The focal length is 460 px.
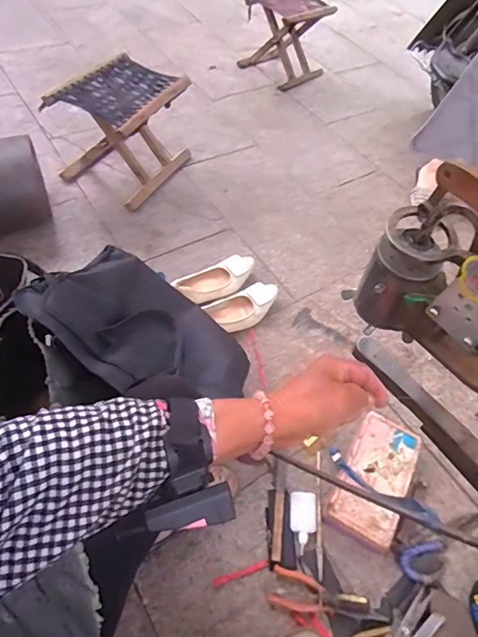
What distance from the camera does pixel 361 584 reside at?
76.1cm

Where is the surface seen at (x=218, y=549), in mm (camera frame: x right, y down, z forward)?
(-33, 377, 784)

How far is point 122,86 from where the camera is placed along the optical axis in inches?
46.05

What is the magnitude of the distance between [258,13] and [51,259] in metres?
1.383

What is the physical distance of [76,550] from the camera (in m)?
0.411

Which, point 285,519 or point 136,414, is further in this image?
point 285,519

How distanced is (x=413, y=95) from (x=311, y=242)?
829mm

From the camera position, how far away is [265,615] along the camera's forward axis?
0.729 meters

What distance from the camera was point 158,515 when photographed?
357 mm

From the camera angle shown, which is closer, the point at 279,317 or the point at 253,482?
the point at 253,482

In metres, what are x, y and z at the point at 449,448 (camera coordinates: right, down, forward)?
(0.208, 0.128, 0.457)

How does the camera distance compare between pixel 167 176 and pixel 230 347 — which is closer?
pixel 230 347

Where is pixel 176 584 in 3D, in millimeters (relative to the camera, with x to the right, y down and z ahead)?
(-98, 415, 754)

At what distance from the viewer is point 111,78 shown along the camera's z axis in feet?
3.806

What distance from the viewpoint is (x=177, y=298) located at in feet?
2.945

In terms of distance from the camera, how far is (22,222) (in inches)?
44.75

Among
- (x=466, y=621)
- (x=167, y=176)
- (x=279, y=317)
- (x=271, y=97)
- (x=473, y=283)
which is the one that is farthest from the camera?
(x=271, y=97)

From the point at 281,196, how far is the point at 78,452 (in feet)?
3.521

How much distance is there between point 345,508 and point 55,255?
2.784 feet

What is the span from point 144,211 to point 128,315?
51.1cm

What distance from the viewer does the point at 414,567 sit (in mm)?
774

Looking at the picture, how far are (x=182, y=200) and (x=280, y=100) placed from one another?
569 millimetres

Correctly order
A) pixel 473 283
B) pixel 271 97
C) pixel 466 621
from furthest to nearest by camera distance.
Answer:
pixel 271 97
pixel 466 621
pixel 473 283
